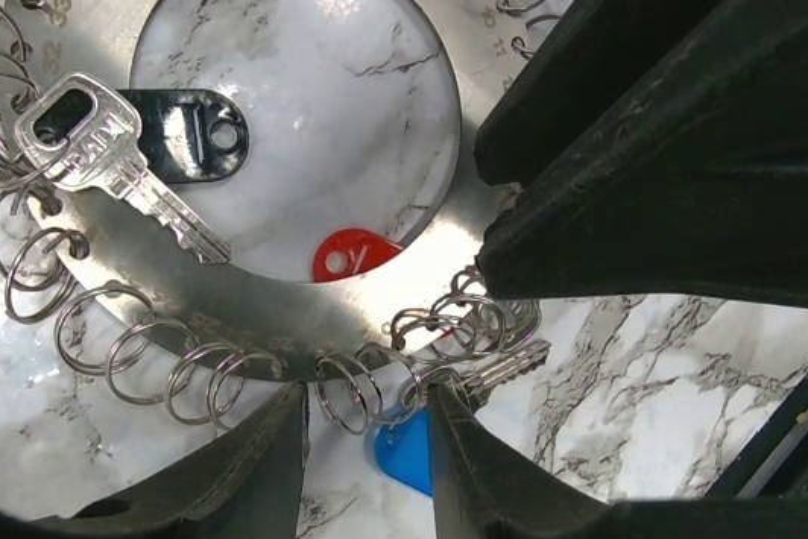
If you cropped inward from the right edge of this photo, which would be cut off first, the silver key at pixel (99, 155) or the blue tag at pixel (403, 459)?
the blue tag
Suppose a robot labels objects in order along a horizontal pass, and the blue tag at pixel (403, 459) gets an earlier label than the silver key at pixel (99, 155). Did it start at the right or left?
right
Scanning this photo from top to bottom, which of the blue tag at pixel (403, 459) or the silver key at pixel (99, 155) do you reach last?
the blue tag
